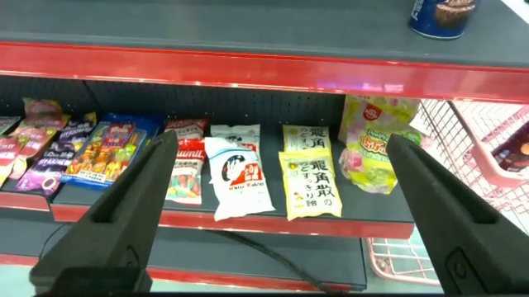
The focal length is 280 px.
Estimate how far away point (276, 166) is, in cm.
67.9
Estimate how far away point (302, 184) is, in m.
0.629
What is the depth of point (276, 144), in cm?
71.9
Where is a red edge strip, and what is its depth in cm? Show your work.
Pixel: (207, 67)
Edge pixels: (263, 88), (265, 55)
Size in pixels = sqrt((265 - 263)^2 + (88 - 55)^2) = 33 px
Actual size ≈ 3.6 cm
Distance from the camera = focal length * actual size / size in pixels = 280 * 3.6 / 33 = 30.5 cm
